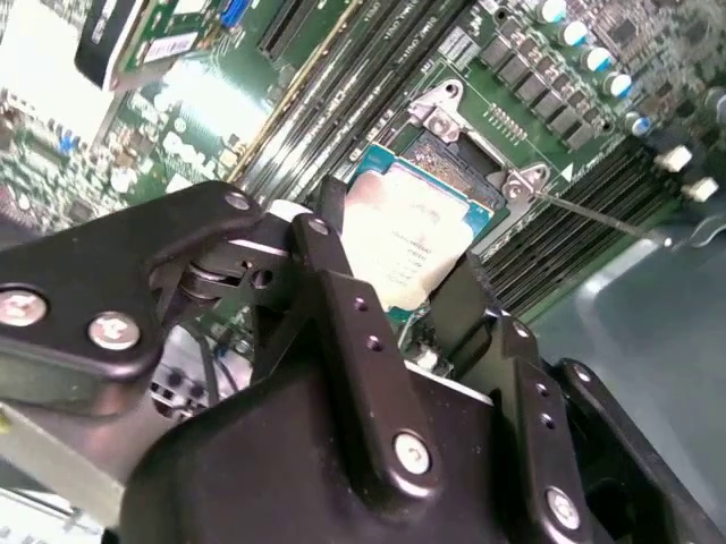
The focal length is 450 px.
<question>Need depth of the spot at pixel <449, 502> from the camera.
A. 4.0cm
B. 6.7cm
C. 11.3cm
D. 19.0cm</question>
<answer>B</answer>
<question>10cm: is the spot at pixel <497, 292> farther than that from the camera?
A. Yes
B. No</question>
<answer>A</answer>
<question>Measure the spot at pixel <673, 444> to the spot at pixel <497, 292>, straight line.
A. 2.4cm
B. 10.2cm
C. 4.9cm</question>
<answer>B</answer>
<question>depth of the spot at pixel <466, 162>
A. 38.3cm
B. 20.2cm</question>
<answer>B</answer>
